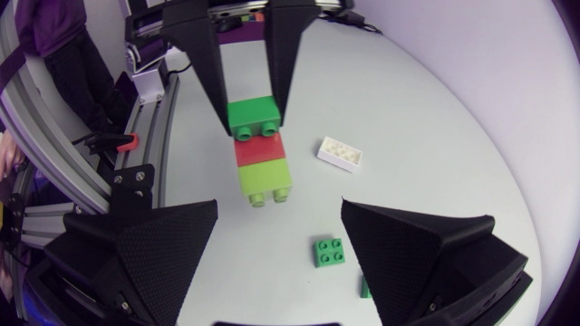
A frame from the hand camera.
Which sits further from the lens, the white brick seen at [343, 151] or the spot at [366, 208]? white brick seen at [343, 151]
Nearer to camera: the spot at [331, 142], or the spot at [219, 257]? spot at [219, 257]
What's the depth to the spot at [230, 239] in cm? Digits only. 23.3
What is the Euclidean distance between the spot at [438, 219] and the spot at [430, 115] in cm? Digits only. 51.3
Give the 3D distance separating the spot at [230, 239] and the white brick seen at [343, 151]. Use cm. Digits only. 20.3
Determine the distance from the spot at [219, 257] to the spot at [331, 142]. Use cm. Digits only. 23.0
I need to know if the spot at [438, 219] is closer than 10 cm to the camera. yes
